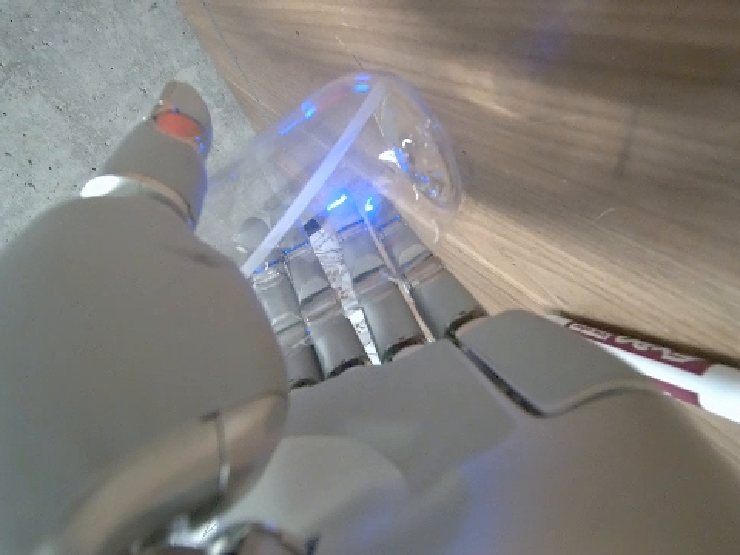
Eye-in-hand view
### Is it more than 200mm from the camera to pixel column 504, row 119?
no

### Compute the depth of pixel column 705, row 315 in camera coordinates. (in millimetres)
about 135mm

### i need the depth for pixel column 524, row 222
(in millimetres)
about 185mm

